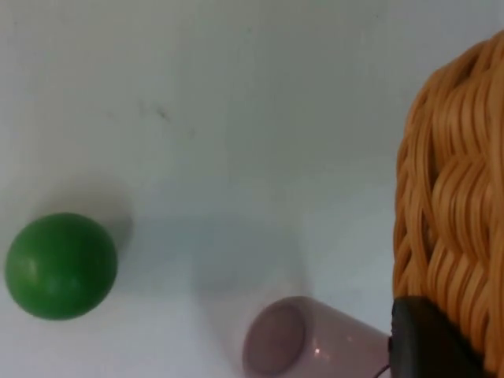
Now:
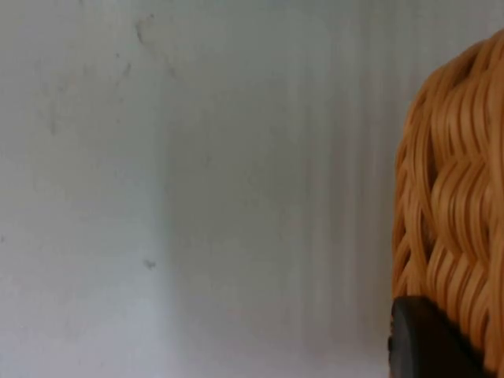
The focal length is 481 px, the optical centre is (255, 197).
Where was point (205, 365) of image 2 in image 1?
[170, 77]
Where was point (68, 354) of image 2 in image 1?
[70, 38]
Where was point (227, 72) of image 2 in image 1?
out of view
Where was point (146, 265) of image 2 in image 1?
out of view
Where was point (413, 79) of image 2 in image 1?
out of view
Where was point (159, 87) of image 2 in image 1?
out of view
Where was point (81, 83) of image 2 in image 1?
out of view
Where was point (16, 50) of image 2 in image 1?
out of view
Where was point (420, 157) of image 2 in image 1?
moved
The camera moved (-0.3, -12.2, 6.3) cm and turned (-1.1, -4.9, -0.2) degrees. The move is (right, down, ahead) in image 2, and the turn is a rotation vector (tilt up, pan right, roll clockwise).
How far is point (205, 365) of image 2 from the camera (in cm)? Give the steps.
Same point in image 1: (170, 77)
Lens distortion: small
Corrected for the turn = (170, 77) rotated by (1.1, 4.9, 0.2) degrees = (212, 68)
Parallax in y = 68 - 365 = -297 px
Pixels from centre = 68 - 197 = -129 px
Depth = (focal length · move down - pixels from centre · move ahead) / parallax = (481 · (-12.2) - (-129) · 6.3) / (-297) = (-5868.2 - (-812.7)) / (-297) = -5055.5 / (-297) = 17.0 cm
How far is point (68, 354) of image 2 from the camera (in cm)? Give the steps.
Same point in image 1: (70, 38)
Lens distortion: small
Corrected for the turn = (70, 38) rotated by (1.1, 4.9, 0.2) degrees = (115, 32)
Parallax in y = 32 - 354 = -322 px
Pixels from centre = 32 - 197 = -165 px
Depth = (focal length · move down - pixels from centre · move ahead) / parallax = (481 · (-12.2) - (-165) · 6.3) / (-322) = (-5868.2 - (-1039.5)) / (-322) = -4828.7 / (-322) = 15.0 cm
